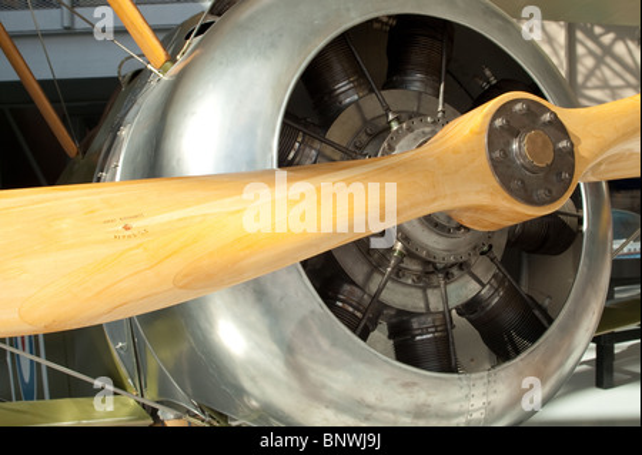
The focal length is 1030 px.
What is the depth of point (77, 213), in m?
1.643
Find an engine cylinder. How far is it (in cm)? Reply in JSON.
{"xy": [502, 317], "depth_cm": 234.1}
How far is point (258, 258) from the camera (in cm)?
173.5
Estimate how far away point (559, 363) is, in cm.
217.5
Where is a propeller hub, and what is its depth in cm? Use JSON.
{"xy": [531, 153], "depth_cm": 183.0}
